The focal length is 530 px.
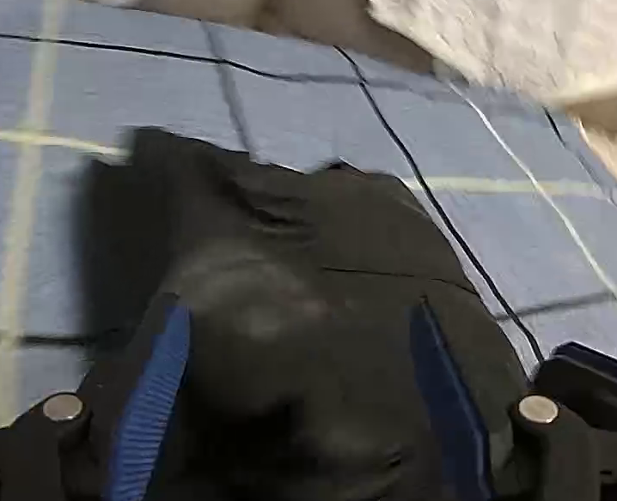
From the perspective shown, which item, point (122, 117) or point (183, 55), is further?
point (183, 55)

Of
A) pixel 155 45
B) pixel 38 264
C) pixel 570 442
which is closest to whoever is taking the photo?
pixel 570 442

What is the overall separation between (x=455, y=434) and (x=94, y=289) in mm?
227

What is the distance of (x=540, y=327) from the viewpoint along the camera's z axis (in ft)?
1.279

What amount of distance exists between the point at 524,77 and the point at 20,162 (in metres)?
0.685

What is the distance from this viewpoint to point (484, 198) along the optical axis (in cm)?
50.2

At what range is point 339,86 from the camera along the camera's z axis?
55.2 centimetres

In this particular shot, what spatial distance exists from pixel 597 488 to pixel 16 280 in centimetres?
26.8

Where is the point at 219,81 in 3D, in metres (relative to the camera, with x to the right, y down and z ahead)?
(-0.084, -0.157, 0.475)

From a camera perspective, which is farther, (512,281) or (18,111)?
(512,281)

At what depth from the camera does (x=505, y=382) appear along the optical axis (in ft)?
0.284

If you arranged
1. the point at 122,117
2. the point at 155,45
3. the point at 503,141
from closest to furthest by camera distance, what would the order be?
the point at 122,117 < the point at 155,45 < the point at 503,141

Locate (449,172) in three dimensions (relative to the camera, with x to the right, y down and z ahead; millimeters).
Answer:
(141, -76, 513)

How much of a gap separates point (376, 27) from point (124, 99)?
35.4 centimetres

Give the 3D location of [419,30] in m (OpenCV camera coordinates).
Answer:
(0.143, -0.273, 0.616)

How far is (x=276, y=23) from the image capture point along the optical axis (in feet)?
2.012

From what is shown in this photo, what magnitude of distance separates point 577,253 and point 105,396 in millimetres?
515

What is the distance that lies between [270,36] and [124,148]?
0.950ft

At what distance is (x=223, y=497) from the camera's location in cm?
20.2

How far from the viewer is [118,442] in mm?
74

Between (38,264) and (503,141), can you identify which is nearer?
(38,264)

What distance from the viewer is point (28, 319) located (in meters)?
0.236

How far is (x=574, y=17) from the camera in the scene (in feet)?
2.285
